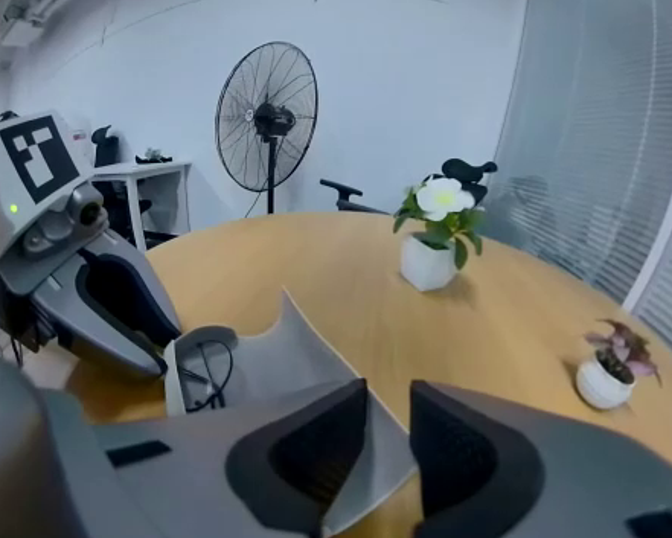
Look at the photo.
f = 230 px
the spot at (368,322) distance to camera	23.9 cm.
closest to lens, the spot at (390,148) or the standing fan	The standing fan.
